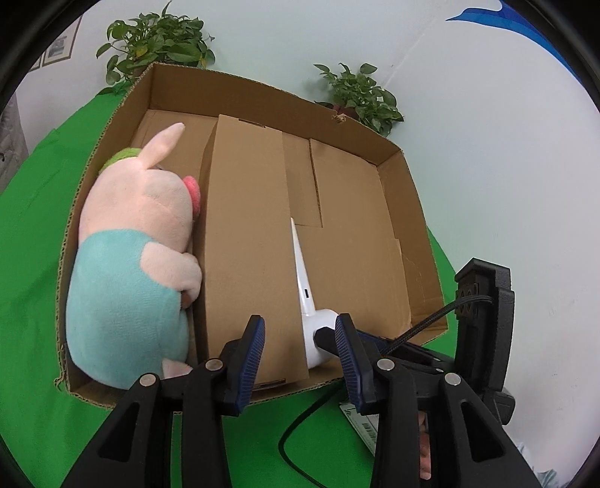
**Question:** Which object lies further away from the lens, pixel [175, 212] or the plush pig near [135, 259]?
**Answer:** Pixel [175, 212]

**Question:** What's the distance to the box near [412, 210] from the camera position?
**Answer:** 38.1 cm

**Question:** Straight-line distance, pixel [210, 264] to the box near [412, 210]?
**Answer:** 36.3 cm

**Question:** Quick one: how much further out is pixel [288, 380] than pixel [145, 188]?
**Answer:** 4.2 cm

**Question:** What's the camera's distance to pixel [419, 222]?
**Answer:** 36.9 cm

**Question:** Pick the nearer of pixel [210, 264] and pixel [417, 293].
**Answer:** Pixel [210, 264]

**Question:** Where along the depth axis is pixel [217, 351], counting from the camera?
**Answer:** 14.6 cm

